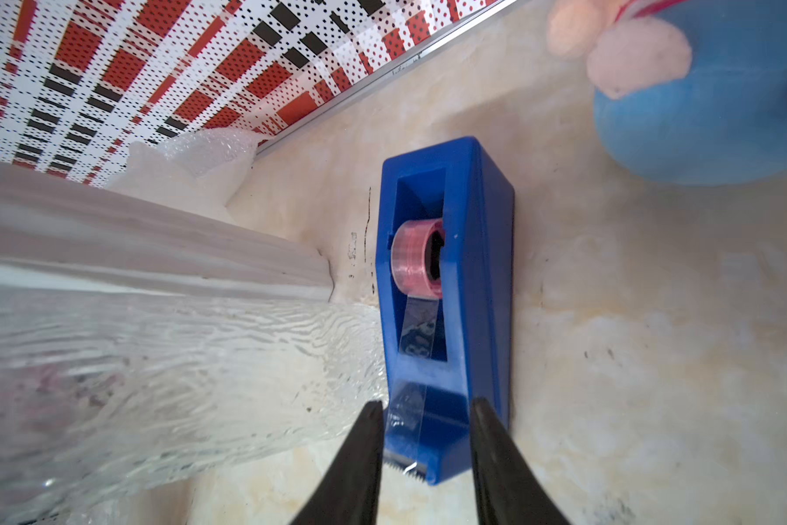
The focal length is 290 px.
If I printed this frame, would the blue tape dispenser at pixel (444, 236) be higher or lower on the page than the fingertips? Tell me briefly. The blue tape dispenser at pixel (444, 236) is higher in the frame.
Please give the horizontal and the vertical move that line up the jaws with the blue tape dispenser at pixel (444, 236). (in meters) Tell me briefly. About 0.009 metres right and 0.036 metres up.
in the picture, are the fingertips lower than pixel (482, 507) No.
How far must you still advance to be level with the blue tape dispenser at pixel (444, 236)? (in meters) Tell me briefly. Close to 0.064 metres.
